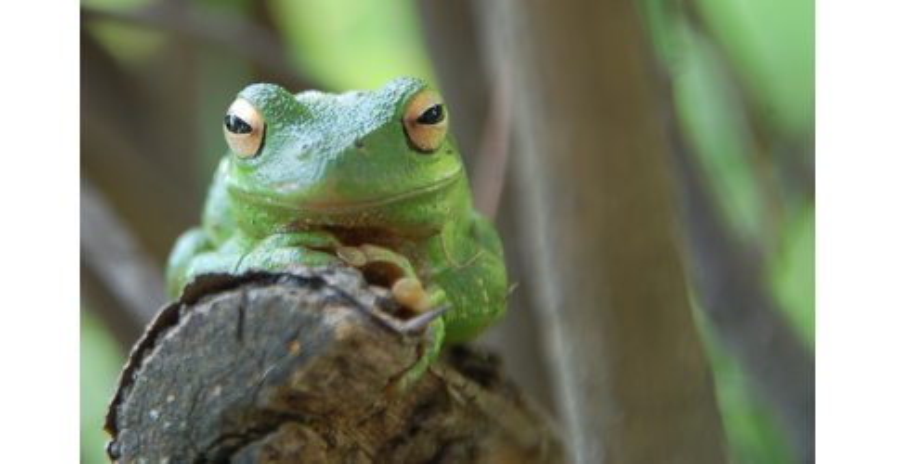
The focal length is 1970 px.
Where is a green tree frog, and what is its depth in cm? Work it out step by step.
Location: (353, 205)
Edge pixels: (223, 156), (502, 260)
Apparent size = sqrt((502 - 223)**2 + (260 - 156)**2) = 298 px
True size ~ 3.3 cm
Distance from the camera = focal length * true size / apparent size = 1970 * 3.3 / 298 = 21.8 cm
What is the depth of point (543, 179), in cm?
26.5
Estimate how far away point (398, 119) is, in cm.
21.8
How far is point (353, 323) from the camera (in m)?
0.19
